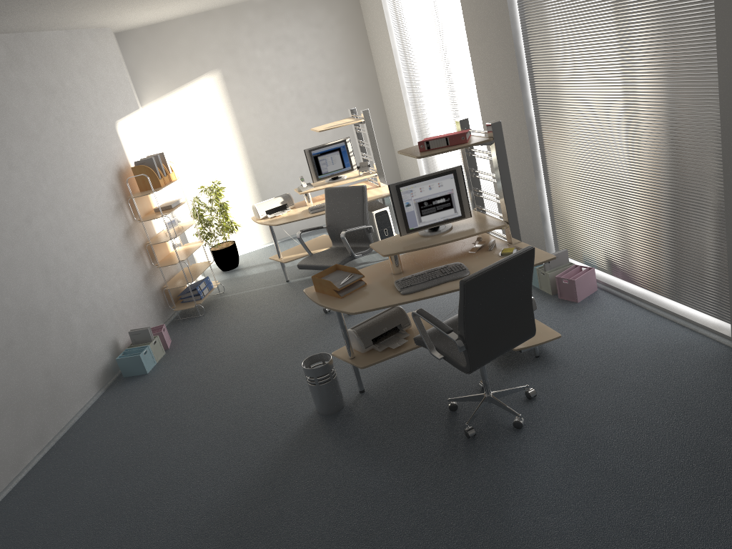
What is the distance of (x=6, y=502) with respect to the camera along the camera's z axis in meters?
4.28

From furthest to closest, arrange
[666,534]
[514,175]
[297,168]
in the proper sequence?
1. [297,168]
2. [514,175]
3. [666,534]

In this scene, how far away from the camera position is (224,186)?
8211 millimetres

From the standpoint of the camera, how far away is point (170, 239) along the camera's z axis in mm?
6389

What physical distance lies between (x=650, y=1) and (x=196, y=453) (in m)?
3.99

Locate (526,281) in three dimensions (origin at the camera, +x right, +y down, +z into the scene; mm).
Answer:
(867, 37, 3425)

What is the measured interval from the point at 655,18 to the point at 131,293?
5.00 metres

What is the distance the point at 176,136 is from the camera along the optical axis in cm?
788

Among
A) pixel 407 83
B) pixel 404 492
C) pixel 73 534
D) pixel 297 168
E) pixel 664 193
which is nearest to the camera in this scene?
pixel 404 492

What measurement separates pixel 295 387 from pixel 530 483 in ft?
6.76

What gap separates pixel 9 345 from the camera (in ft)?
15.2

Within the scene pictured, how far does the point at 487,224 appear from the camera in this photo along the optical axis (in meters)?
4.34

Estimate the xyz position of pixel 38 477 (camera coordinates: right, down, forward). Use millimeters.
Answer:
(-2314, 1431, 4476)

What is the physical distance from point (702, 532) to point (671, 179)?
7.21 feet

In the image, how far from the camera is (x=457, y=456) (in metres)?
3.56

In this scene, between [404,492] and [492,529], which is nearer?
[492,529]

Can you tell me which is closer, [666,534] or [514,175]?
[666,534]

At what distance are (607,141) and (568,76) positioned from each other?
578mm

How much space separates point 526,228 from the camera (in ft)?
19.3

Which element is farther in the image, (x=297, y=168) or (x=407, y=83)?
(x=297, y=168)

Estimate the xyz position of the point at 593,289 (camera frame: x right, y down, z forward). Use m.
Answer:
(1.78, 0.12, 4.97)

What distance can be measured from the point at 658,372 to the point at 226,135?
599 centimetres

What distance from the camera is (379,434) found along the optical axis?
3.93 metres
